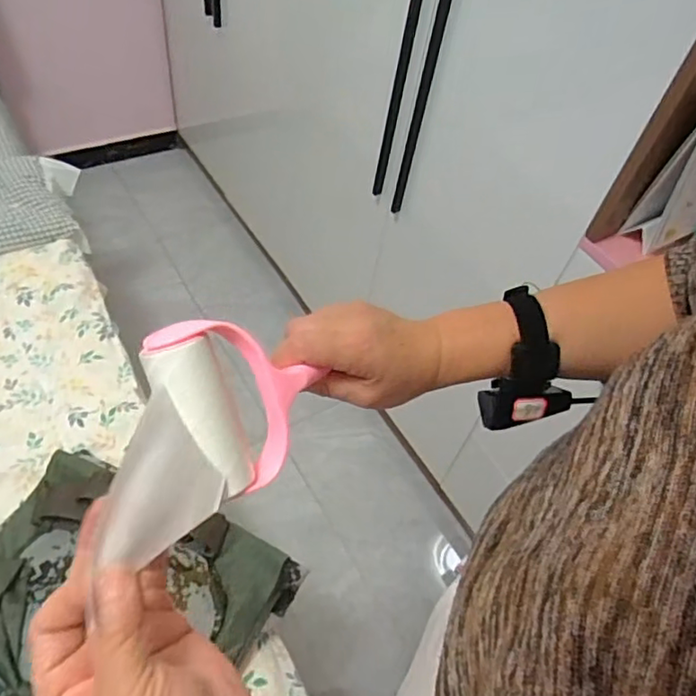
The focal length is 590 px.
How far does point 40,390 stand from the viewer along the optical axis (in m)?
0.976

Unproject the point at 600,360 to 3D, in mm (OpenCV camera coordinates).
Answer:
(188, 9, 428)

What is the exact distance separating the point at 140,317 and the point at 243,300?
0.302 metres

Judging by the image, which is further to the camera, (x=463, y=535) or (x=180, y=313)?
(x=180, y=313)

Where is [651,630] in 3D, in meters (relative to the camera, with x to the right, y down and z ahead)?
(0.103, 0.096, 0.199)

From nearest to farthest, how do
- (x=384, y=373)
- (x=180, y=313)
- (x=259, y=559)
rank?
(x=384, y=373)
(x=259, y=559)
(x=180, y=313)

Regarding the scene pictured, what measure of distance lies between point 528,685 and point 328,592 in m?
1.174

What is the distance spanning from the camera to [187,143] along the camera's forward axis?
219.5cm

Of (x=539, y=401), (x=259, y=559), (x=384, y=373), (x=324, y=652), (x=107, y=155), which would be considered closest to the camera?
(x=384, y=373)

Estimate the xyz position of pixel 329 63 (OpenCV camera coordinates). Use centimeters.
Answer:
(-6.4, -99.5, 201.2)

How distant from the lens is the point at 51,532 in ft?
2.640

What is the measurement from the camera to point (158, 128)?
2.120m

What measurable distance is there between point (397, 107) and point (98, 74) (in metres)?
1.382

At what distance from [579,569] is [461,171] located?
1337mm

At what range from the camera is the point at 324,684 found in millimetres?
1224

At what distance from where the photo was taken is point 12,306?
3.497ft

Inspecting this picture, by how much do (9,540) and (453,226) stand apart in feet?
4.010

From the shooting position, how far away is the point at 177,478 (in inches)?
13.42

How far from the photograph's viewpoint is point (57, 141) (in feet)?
6.786

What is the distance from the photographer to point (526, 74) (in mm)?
1209

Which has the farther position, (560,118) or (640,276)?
(560,118)

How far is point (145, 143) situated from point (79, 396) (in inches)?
55.88
